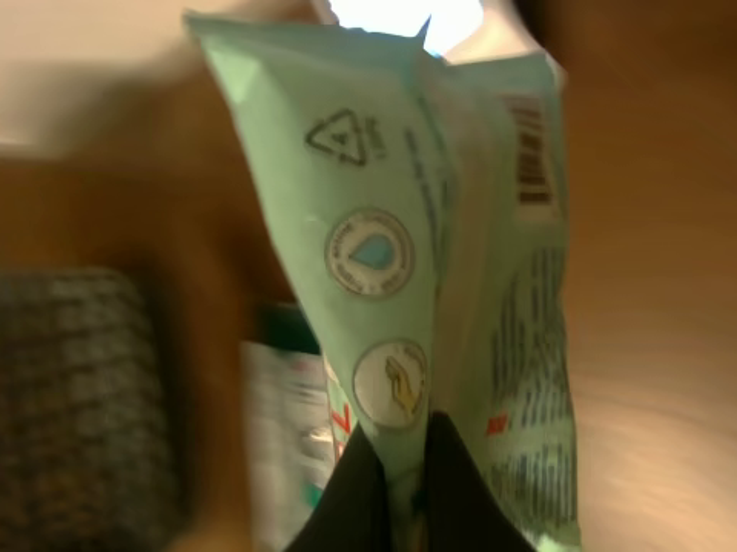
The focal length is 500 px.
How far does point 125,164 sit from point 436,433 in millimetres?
728

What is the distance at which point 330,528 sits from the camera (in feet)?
0.186

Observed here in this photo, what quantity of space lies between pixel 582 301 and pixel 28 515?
49.5 cm

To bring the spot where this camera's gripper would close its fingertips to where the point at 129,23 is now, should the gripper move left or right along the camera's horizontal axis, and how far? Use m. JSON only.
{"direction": "left", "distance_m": 0.211}

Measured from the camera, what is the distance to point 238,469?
22.45 inches

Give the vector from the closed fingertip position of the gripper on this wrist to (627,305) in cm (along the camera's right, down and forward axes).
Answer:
(14.0, -1.8, 17.5)

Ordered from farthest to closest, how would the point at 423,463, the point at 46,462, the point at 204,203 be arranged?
the point at 204,203, the point at 46,462, the point at 423,463

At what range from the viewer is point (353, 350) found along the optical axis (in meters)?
0.077

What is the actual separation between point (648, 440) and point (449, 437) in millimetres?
246

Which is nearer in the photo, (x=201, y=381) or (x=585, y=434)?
(x=585, y=434)

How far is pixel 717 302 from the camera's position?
0.240 metres

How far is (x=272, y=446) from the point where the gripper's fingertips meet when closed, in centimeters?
46.0

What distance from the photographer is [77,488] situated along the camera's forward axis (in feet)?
1.572

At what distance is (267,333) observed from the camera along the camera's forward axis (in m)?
0.506

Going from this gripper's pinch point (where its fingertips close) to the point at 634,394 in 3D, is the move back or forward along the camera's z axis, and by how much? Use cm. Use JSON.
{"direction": "forward", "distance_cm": 17.6}

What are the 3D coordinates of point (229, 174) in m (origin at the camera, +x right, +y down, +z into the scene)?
(-0.143, -0.106, 0.523)

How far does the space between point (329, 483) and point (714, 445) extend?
263 millimetres

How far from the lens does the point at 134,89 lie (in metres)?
0.571

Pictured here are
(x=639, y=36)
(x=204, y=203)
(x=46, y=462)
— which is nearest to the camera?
(x=639, y=36)

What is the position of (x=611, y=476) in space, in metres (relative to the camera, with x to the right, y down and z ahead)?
(0.143, 0.118, 0.284)

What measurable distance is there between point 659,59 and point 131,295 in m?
0.526

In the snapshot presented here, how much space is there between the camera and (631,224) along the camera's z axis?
26.4 centimetres

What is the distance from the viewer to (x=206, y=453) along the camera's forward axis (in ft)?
1.906

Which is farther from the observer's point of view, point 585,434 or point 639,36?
point 585,434

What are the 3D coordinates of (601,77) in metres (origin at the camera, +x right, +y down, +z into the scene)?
(0.129, -0.110, 0.267)

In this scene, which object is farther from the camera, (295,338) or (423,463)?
(295,338)

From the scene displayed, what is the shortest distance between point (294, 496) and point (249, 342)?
0.529 ft
